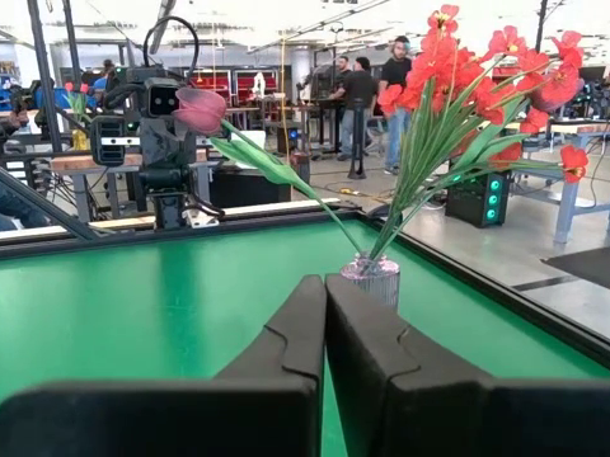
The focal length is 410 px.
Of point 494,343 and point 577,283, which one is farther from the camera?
point 577,283

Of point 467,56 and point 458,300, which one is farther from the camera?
point 458,300

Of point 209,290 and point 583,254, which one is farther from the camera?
point 583,254

